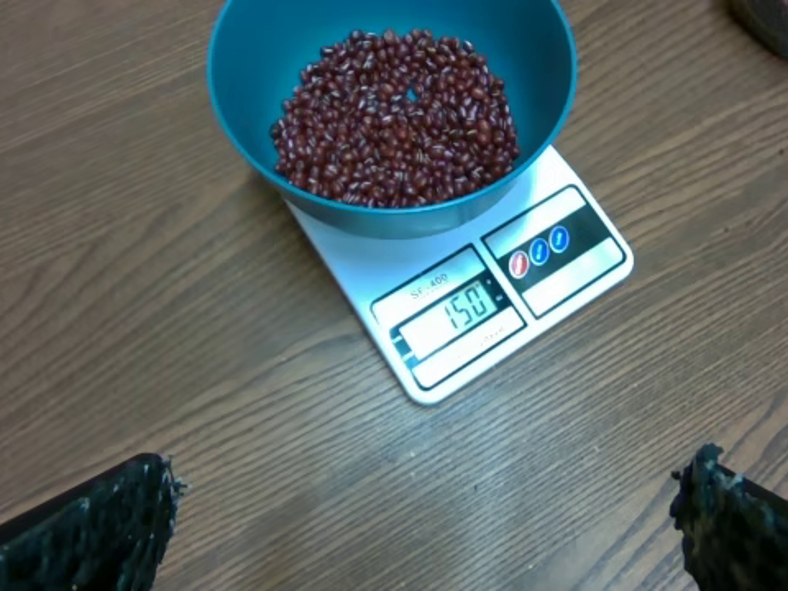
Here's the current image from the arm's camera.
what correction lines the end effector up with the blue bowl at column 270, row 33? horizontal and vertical Left by 3.3 inches and up by 2.9 inches.
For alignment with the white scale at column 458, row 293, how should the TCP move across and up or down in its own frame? Right by 0.5 inches and down by 2.1 inches.
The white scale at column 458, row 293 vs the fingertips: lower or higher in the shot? Higher.
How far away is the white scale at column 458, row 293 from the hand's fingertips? 7.9 inches.
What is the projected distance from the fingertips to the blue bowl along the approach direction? 9.1 inches.
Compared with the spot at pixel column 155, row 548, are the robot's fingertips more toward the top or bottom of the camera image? Top.
